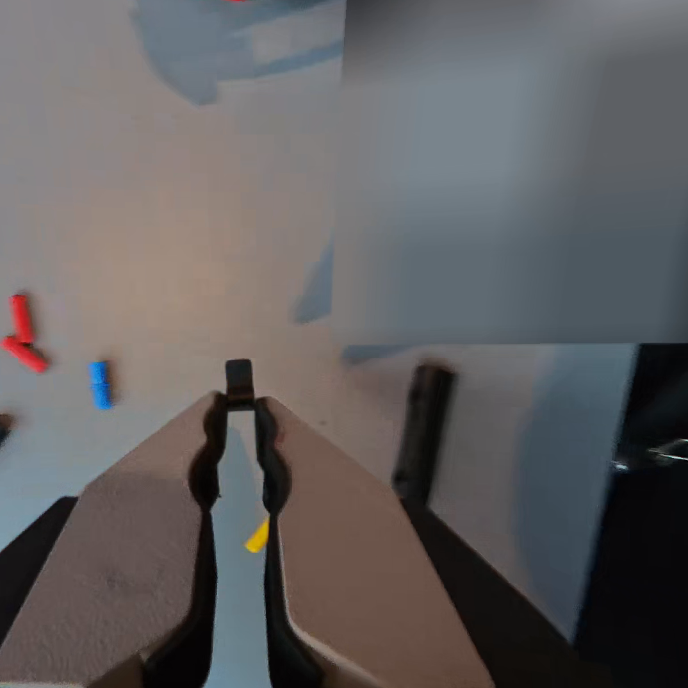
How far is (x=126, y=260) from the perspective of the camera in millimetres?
175

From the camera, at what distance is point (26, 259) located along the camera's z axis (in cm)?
16.2

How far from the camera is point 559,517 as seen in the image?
0.764 ft

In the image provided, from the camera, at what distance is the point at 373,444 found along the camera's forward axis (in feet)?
0.668

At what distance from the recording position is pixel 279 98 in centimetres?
20.4

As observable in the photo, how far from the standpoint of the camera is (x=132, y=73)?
184 mm

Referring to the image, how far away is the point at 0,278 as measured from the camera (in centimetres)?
15.8

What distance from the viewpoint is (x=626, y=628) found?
250mm

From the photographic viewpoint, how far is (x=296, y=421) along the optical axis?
117 mm
